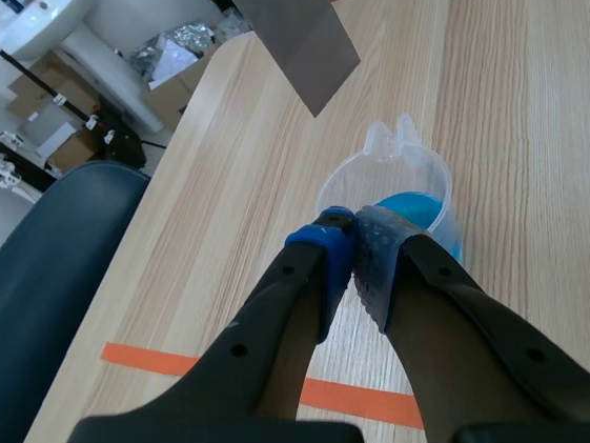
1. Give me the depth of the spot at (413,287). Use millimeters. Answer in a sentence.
The spot at (413,287) appears at a camera distance of 91 mm.
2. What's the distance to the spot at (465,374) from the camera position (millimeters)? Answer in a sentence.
Along the camera's viewing axis, the spot at (465,374) is 73 mm out.
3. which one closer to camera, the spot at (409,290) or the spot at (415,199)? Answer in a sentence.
Out of the spot at (409,290) and the spot at (415,199), closest to the camera is the spot at (409,290).
